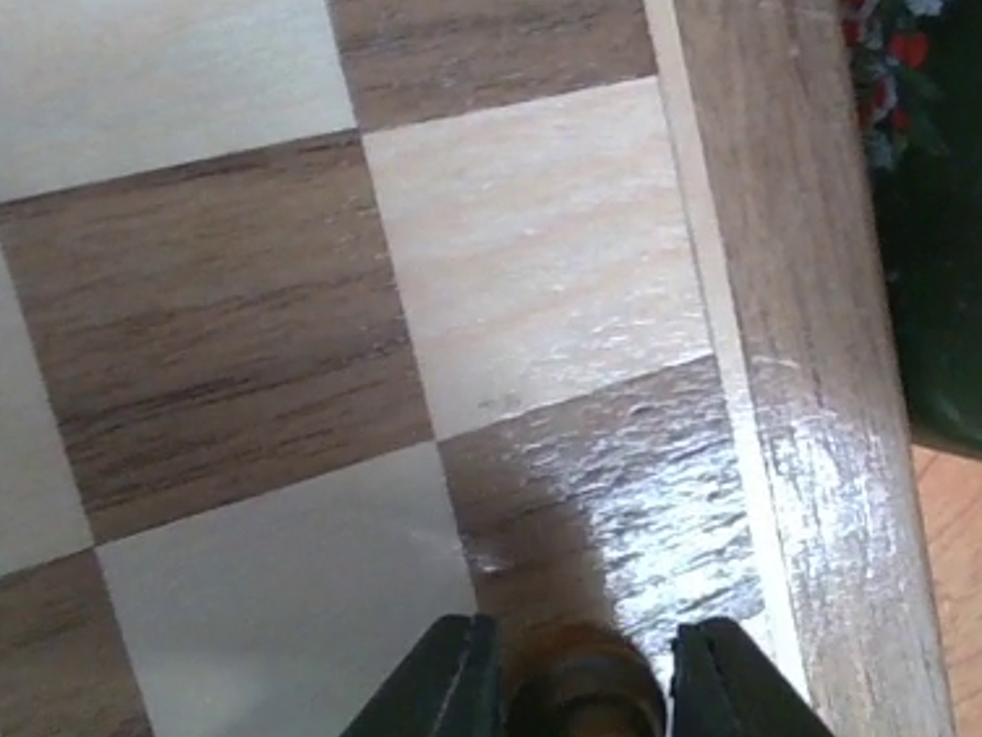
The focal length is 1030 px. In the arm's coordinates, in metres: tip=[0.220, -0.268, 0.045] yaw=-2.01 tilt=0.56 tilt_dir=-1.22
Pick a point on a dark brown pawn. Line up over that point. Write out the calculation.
Dark brown pawn: at (591, 704)
Where the gripper would land: (588, 683)
Gap right in the picture ≈ 0.000 m
Gap up in the picture ≈ -0.001 m
Picture right, in the arm's axes = (cos(yaw), sin(yaw)) = (cos(-2.01), sin(-2.01)) = (-0.425, -0.905)
Picture up, in the arm's axes = (-sin(yaw), cos(yaw)) = (0.905, -0.425)
Move = gap right * picture right + gap up * picture up = 0.000 * (-0.425, -0.905) + (-0.001) * (0.905, -0.425) = (-0.001, 0.000) m
Goal = tip + move = (0.220, -0.268) + (-0.001, 0.000) = (0.219, -0.268) m
Distance to move = sqrt((-0.001)^2 + 0.000^2) = 0.001 m
Already lined up (within 0.02 m)? 0.001 < 0.02, so yes
